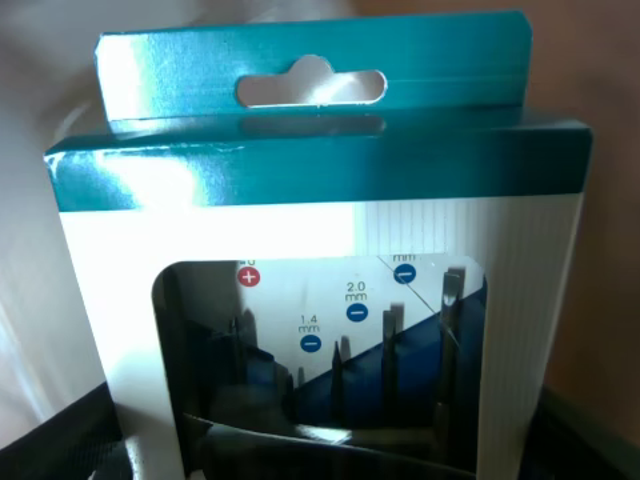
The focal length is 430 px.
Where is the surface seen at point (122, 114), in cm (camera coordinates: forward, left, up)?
(7.4, 3.4, 2.2)

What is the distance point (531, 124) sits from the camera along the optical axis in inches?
2.42

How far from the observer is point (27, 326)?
10.41 inches

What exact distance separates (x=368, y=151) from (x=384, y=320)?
37 mm

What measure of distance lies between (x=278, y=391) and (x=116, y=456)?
0.031 metres

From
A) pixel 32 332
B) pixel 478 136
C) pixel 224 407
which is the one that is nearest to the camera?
pixel 478 136

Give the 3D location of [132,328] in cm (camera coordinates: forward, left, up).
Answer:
(7.2, 3.1, -1.5)

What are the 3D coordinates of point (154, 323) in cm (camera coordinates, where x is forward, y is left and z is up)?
(7.2, 2.8, -1.4)

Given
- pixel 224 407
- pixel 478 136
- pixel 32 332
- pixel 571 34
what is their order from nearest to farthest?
1. pixel 478 136
2. pixel 224 407
3. pixel 32 332
4. pixel 571 34

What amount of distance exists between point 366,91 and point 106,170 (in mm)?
43

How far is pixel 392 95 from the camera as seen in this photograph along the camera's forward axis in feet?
0.235

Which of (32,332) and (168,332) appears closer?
(168,332)

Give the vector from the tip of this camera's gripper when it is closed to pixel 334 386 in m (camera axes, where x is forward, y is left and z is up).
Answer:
(-0.007, -0.004, 0.005)

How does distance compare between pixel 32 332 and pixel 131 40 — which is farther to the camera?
pixel 32 332

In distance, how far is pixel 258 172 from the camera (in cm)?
6.3

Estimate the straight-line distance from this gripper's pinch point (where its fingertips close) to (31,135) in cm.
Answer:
26.0

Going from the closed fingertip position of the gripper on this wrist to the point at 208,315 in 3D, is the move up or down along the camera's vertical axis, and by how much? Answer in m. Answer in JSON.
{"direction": "up", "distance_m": 0.020}

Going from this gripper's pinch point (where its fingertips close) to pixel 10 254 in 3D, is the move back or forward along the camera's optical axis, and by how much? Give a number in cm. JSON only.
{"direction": "forward", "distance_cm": 16.7}

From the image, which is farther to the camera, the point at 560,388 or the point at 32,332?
the point at 560,388

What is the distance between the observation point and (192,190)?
64 mm

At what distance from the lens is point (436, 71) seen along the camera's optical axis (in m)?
0.070

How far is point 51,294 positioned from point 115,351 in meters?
0.233

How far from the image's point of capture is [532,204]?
63 mm

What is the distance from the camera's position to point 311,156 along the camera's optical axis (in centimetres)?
6.2

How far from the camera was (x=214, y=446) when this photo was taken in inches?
3.36

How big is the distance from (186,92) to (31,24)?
0.861ft

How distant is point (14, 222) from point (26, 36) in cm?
11.3
